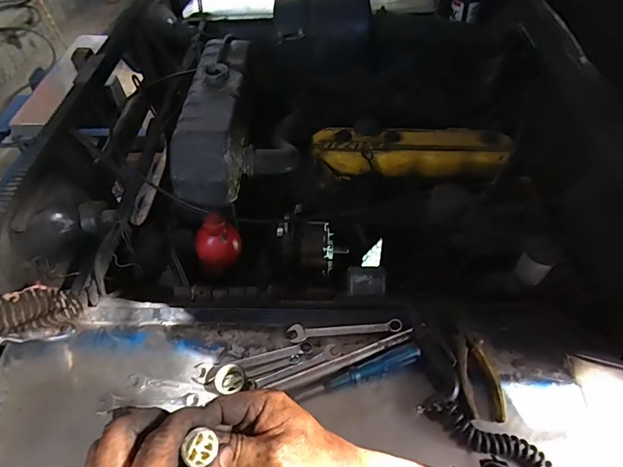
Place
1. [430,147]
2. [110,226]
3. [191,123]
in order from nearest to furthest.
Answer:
1. [110,226]
2. [191,123]
3. [430,147]

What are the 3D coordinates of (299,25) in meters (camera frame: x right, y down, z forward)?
(-0.029, -0.524, 0.998)

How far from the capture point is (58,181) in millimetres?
702

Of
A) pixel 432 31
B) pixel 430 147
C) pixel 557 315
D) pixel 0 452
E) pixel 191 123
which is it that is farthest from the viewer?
pixel 432 31

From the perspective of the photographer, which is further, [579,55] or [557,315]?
[579,55]

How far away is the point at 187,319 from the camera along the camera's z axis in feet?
2.033

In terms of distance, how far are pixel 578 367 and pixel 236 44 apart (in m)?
0.955

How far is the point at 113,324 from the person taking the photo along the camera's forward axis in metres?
0.621

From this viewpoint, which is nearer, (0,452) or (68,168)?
(0,452)

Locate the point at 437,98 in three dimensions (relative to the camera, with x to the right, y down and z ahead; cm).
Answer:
(39.0, -41.7, 122.5)

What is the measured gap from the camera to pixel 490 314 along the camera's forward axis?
0.731 metres

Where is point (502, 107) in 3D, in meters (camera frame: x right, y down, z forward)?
(0.538, -0.357, 1.117)

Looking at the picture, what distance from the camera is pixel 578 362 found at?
1.869ft

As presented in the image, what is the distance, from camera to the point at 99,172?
2.743 feet

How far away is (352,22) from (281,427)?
0.998 meters

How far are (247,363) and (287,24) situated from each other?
2.771 feet

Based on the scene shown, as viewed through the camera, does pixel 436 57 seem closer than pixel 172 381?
No

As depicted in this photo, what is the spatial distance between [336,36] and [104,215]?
2.372 feet

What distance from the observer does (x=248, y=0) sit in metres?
1.432

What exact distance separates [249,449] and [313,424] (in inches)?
2.18

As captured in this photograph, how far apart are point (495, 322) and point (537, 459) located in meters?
0.286

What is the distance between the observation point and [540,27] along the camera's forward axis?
84.5 cm

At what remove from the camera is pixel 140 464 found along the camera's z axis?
0.237m
